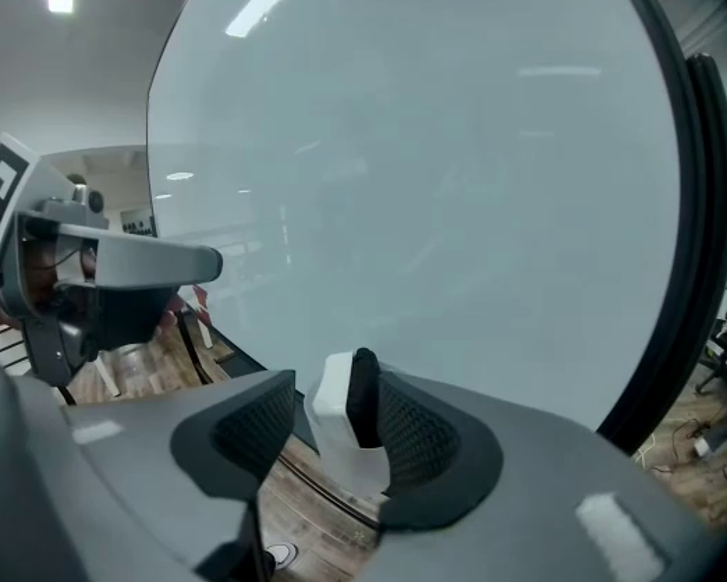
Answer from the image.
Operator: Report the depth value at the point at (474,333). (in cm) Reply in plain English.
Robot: The distance from the camera to the point at (474,333) is 11.3cm.
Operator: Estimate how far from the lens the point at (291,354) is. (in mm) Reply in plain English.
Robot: The point at (291,354) appears at a camera distance of 231mm.
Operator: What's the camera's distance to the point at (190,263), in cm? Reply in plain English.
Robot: Relative to the camera, the point at (190,263) sits at a depth of 10.0cm.
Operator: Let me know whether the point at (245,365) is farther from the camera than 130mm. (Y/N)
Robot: Y
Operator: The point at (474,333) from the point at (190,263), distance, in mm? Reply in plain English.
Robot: Between the point at (474,333) and the point at (190,263), the distance is 170mm.
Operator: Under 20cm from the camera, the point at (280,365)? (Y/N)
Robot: N
